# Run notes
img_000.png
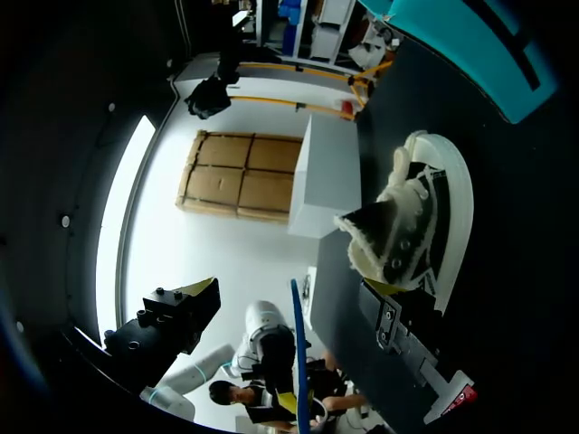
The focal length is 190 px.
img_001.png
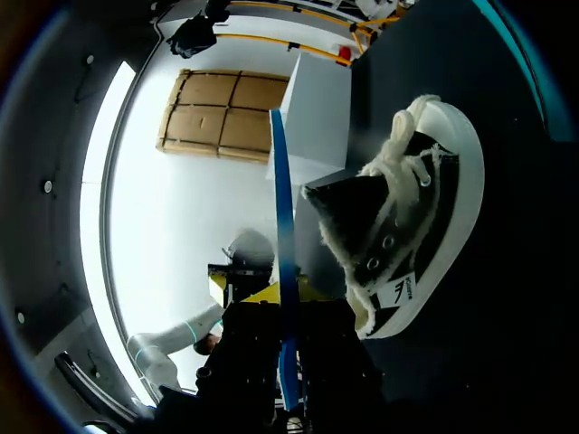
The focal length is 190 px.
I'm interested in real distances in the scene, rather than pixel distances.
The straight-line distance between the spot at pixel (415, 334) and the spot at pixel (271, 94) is 5 feet.
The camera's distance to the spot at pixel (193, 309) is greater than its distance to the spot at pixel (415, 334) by 4 feet.
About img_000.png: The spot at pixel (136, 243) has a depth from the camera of 5 feet.
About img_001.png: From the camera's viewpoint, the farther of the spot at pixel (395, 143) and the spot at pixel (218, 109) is the spot at pixel (218, 109).
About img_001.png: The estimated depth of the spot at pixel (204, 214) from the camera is 5 feet.
